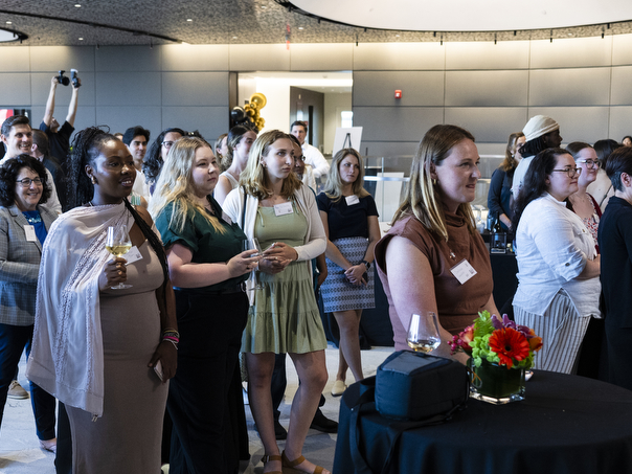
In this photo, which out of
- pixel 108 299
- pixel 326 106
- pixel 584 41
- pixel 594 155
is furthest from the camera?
pixel 326 106

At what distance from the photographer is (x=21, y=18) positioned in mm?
15294

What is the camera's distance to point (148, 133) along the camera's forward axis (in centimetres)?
701

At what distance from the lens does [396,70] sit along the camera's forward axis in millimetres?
18952

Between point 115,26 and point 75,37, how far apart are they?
83.0 inches

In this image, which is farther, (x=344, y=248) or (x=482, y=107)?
(x=482, y=107)

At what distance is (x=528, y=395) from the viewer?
7.41 feet

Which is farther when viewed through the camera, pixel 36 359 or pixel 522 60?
pixel 522 60

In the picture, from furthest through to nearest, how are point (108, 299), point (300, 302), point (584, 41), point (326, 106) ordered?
point (326, 106)
point (584, 41)
point (300, 302)
point (108, 299)

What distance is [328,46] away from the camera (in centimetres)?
1925

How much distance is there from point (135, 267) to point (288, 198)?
1.42m

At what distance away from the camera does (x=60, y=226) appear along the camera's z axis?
2.82 metres

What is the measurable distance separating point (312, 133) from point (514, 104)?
676 centimetres

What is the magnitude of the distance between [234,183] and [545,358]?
222 centimetres

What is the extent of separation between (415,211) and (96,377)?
1.18 meters

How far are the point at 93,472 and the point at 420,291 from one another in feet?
4.16

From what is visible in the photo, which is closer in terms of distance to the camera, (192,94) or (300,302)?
(300,302)

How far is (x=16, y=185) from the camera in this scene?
407 centimetres

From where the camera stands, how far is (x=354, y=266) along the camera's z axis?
5.39 metres

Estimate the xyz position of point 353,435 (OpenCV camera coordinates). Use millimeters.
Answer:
(83, 455, 1975)

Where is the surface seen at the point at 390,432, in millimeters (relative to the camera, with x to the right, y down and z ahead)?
(162, 430, 1899)

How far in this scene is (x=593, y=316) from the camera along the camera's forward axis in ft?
13.0

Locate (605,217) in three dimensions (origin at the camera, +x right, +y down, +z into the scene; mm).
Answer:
(1173, -79, 3582)
